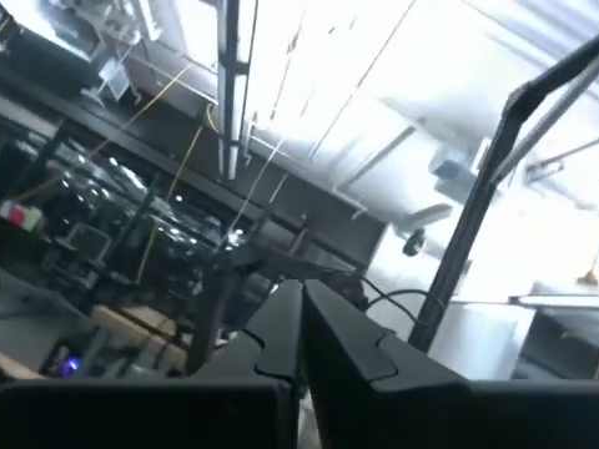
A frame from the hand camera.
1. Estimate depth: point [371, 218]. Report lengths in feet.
15.4
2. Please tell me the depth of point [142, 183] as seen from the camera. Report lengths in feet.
14.2
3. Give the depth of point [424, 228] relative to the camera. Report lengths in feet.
14.1
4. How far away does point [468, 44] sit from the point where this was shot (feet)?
7.7
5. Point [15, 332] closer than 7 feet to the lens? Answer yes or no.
No.
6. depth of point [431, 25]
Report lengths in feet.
7.7
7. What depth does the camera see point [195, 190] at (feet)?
14.6
